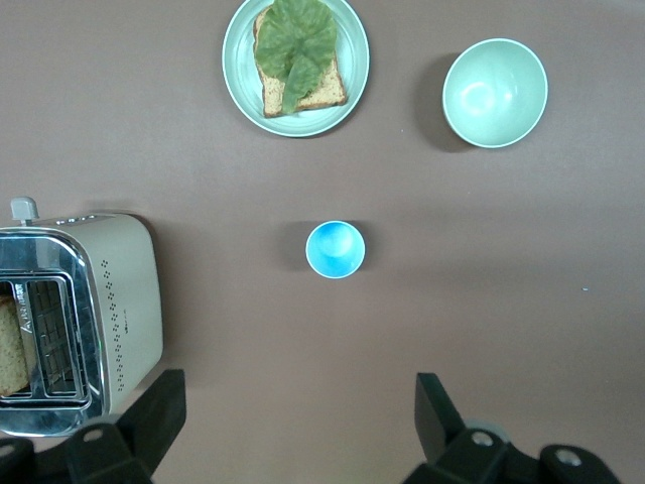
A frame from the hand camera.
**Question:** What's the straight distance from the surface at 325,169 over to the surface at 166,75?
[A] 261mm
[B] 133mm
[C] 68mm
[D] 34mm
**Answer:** [A] 261mm

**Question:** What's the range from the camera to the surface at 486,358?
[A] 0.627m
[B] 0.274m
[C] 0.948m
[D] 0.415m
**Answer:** [A] 0.627m

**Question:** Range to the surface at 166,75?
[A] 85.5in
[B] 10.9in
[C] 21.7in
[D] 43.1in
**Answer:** [C] 21.7in

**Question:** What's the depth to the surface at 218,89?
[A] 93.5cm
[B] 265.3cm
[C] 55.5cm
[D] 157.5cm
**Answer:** [C] 55.5cm

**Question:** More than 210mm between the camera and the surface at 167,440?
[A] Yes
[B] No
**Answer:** [B] No

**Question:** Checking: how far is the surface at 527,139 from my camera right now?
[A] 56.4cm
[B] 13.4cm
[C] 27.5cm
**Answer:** [A] 56.4cm

